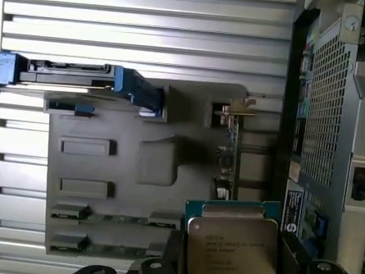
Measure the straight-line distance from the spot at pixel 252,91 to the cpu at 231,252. Around 242 mm, point to point.
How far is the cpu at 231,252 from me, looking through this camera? Its depth is about 138 mm.
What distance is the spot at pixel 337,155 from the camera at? It's roughly 201 mm from the lens.
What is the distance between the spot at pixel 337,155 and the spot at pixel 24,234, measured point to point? approx 351 mm
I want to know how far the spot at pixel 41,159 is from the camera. Maybe 379 mm.
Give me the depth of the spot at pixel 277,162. About 331 mm from the camera.
